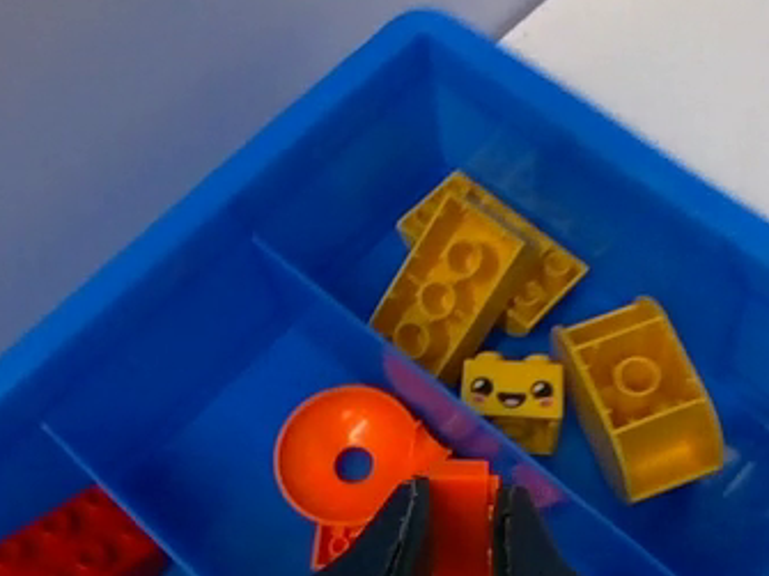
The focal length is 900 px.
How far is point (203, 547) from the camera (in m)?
0.29
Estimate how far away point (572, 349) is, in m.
0.28
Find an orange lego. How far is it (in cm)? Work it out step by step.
Pixel: (648, 416)
Edges: (603, 316), (678, 486)
Size in pixels = sqrt((678 - 603)**2 + (486 - 316)**2) = 186 px
Actual size ~ 6.1 cm
Depth = focal length * actual size / size in pixels = 900 * 6.1 / 186 = 29.5 cm
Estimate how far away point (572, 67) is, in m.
0.38
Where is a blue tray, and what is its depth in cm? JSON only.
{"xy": [152, 388], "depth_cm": 28.6}
